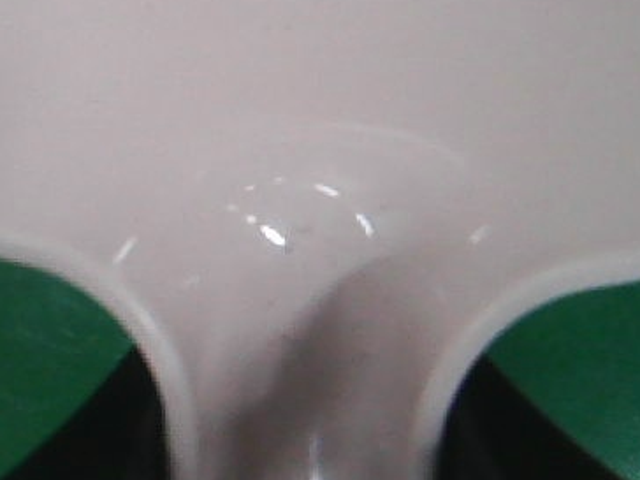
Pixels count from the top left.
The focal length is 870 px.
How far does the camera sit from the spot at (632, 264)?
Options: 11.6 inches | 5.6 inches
5.6 inches
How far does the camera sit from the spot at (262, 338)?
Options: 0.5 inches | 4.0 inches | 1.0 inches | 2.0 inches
4.0 inches
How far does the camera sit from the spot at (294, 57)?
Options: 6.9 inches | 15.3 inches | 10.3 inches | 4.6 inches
4.6 inches
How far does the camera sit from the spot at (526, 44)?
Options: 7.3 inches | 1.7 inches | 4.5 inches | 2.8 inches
4.5 inches
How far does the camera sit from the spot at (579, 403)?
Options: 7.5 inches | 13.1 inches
7.5 inches
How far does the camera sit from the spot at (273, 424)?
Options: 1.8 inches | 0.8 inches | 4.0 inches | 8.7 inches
4.0 inches
